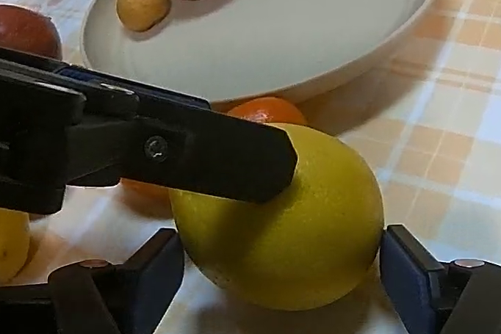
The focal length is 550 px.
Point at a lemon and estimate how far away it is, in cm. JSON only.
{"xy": [283, 221], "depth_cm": 12.9}
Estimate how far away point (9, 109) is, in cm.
7.2
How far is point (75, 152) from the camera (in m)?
0.088
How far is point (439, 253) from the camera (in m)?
0.173
